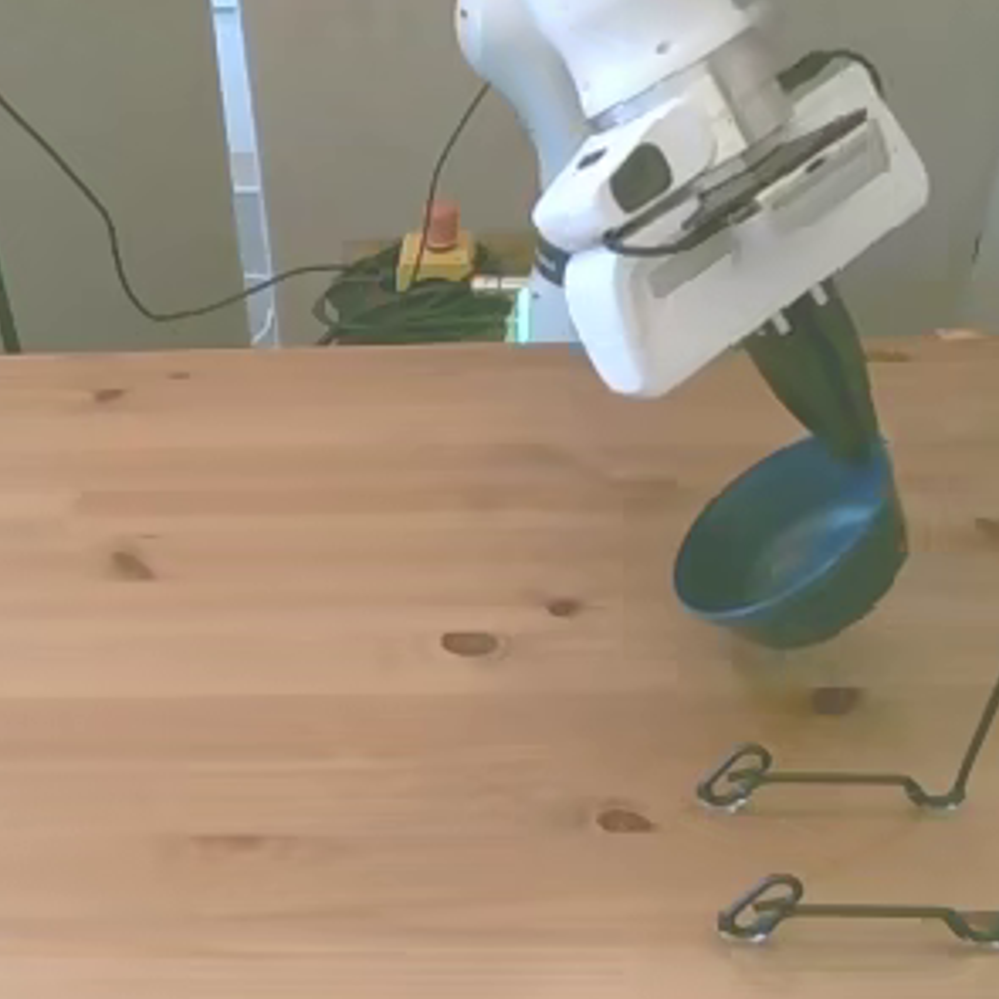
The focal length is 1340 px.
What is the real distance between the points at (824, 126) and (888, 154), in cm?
4.0
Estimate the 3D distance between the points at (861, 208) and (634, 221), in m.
0.14
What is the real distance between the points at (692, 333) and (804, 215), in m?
0.09
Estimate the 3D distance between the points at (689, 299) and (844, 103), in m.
0.13
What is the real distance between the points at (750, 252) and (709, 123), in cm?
6.9
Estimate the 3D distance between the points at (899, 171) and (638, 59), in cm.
16.0
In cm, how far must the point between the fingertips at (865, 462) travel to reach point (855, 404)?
3.5
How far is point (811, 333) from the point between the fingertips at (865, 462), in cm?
7.7
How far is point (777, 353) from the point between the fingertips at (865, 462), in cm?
8.1
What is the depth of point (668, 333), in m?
0.62
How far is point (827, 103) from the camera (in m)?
0.65
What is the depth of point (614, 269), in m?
0.60
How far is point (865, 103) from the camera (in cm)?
65.6
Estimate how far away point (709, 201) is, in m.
0.62
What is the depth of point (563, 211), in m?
0.62
